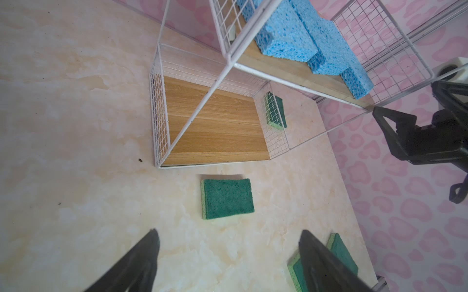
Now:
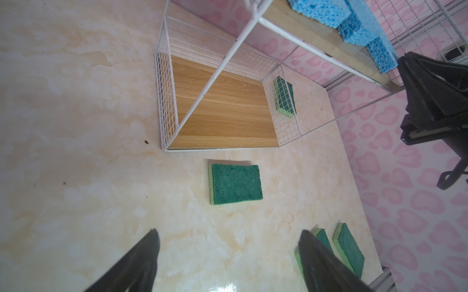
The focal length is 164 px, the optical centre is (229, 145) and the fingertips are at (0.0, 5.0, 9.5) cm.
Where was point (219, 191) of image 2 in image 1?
[211, 205]
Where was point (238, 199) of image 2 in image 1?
[230, 213]
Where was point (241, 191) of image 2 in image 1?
[232, 205]
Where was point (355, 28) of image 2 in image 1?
[320, 62]
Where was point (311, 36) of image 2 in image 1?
[282, 73]
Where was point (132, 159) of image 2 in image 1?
[126, 177]
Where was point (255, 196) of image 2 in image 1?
[247, 210]
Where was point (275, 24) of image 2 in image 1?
[248, 66]
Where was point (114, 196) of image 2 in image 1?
[108, 214]
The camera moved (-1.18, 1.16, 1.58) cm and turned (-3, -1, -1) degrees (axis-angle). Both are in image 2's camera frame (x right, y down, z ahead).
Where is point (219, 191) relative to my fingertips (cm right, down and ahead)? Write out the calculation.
In image 1: (211, 205)
Lens distortion: small
With the camera's turn undone = (211, 205) rotated by (3, 1, 1) degrees = (213, 195)
Disparity in x = 213 - 219 = -6 px, too small to triangulate
Estimated depth: about 29.6 cm
Right of the camera: about -1.7 cm
Down from the camera: about 7.8 cm
From the fingertips = (right, down, depth) - fingertips = (-1.7, 7.8, 29.6) - (0.0, 5.0, 9.5) = (-1.7, 2.8, 20.1) cm
Would closing now pinch that exact spot? no
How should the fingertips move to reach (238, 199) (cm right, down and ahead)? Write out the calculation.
In image 1: (230, 213)
Lens distortion: small
With the camera's turn undone = (230, 213) rotated by (3, 1, 1) degrees = (232, 203)
Disparity in x = 232 - 238 = -6 px, too small to triangulate
Estimated depth: about 31.3 cm
Right of the camera: about 1.8 cm
Down from the camera: about 9.8 cm
From the fingertips = (right, down, depth) - fingertips = (1.8, 9.8, 31.3) - (0.0, 5.0, 9.5) = (1.8, 4.8, 21.8) cm
Would closing now pinch that exact spot? no
